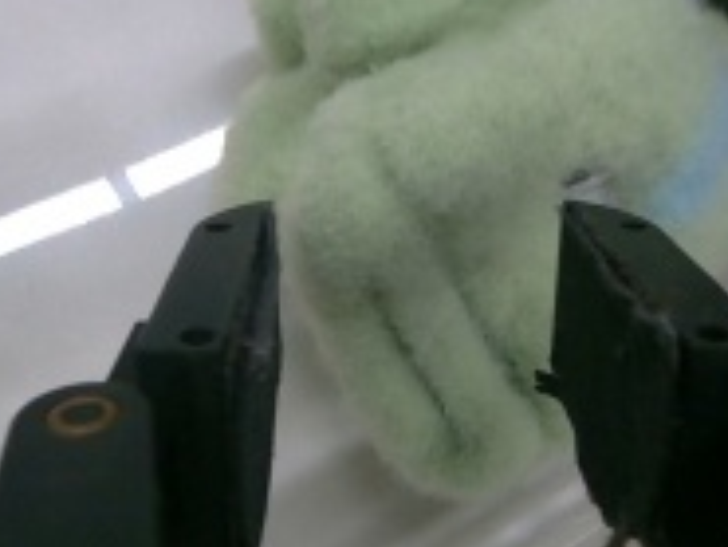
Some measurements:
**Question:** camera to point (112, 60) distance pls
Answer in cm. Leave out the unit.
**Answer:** 16.1

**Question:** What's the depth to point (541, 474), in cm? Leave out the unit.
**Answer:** 17.0

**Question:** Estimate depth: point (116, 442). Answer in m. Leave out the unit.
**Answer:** 0.063

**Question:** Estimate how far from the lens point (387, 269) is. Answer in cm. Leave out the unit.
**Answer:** 11.6

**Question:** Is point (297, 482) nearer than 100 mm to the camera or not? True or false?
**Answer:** false

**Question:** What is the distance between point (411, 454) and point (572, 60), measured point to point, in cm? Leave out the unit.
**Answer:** 6.1

